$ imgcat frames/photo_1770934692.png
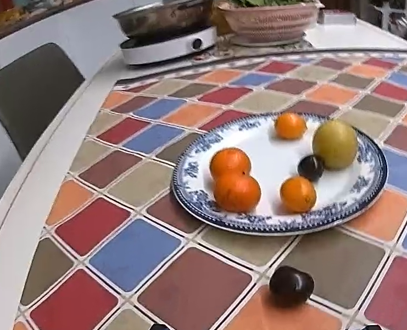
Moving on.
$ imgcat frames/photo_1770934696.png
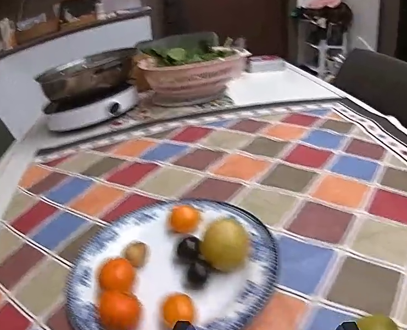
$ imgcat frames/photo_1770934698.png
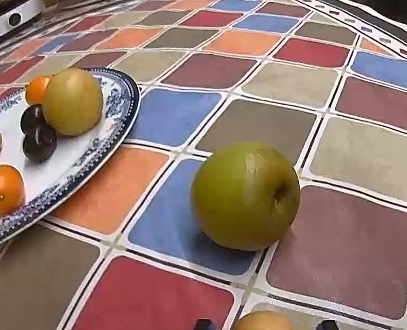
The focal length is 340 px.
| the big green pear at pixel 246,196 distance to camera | 5.1 inches |
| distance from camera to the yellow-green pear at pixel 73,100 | 8.9 inches |
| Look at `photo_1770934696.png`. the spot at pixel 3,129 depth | 36.5 inches |
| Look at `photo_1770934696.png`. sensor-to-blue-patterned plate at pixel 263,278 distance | 11.2 inches |
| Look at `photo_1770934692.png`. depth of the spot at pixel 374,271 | 8.6 inches |
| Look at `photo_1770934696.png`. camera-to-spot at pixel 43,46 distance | 66.6 inches |
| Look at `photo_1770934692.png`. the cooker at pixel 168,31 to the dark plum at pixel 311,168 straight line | 23.3 inches |
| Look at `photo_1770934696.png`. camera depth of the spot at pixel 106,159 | 23.3 inches |
